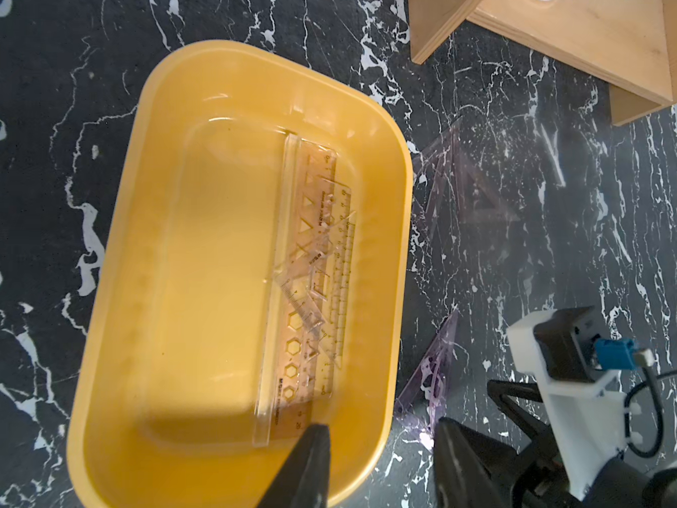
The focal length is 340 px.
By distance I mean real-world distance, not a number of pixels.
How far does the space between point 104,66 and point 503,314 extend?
1.258 feet

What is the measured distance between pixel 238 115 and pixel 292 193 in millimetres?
63

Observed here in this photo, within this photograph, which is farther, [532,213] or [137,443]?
[532,213]

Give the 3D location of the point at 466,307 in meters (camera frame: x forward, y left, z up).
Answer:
(0.326, -0.130, -0.050)

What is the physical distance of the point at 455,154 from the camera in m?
0.335

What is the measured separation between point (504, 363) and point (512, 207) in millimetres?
161

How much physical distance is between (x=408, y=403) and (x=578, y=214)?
322 millimetres

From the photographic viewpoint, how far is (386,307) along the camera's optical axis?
23.6 centimetres

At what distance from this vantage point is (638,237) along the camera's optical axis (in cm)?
44.8

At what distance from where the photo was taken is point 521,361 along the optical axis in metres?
0.199

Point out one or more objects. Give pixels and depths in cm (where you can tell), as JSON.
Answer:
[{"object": "clear purplish triangular set square", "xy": [430, 374]}, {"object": "yellow-orange storage box", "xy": [204, 270], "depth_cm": 24.5}]

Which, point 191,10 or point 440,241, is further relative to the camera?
point 440,241

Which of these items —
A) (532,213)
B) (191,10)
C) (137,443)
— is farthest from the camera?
(532,213)

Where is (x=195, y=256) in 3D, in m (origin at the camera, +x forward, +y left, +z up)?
(0.244, 0.094, -0.002)

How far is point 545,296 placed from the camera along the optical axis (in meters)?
0.367

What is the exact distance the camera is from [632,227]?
0.445 m

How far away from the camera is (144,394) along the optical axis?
22.8 centimetres

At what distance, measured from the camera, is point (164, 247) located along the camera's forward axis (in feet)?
0.779
